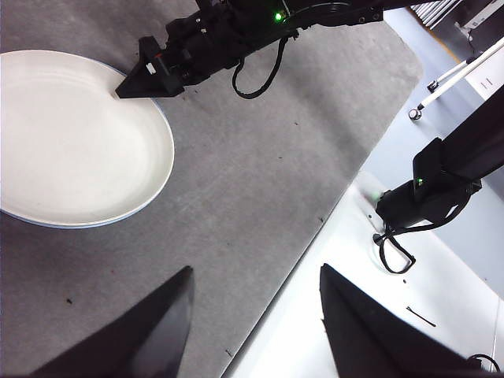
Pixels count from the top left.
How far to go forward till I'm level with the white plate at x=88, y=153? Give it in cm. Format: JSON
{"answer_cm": 24.6}

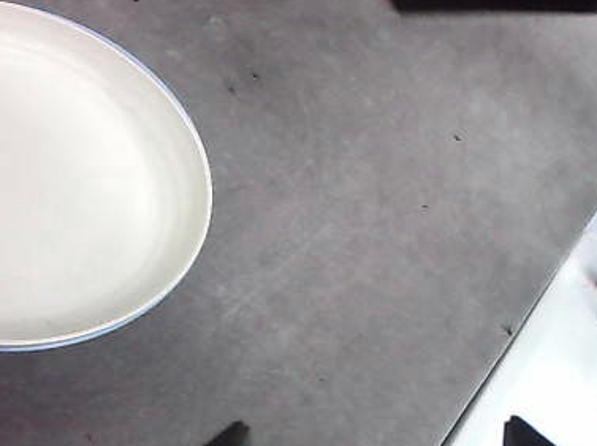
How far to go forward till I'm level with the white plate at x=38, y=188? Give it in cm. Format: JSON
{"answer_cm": 25.0}

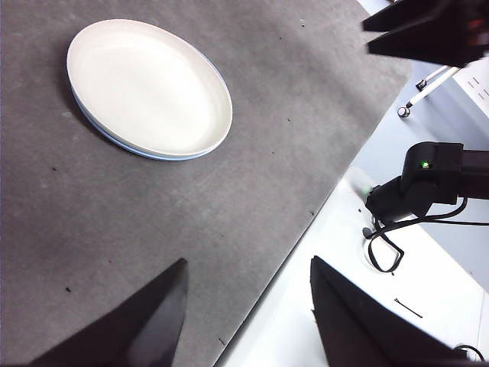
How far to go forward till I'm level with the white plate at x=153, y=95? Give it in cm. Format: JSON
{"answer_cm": 35.7}

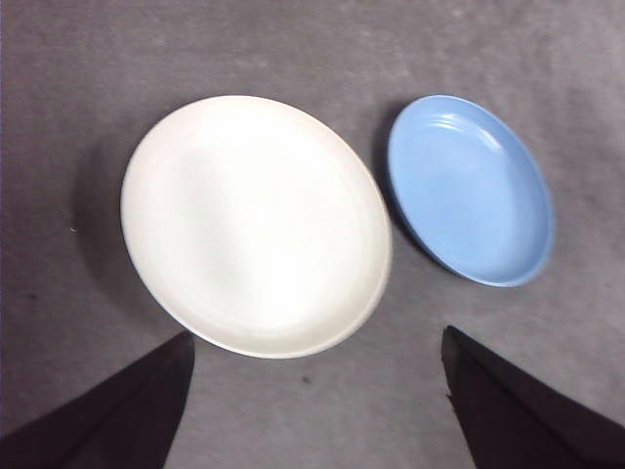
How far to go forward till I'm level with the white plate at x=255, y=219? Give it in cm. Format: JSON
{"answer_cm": 22.3}

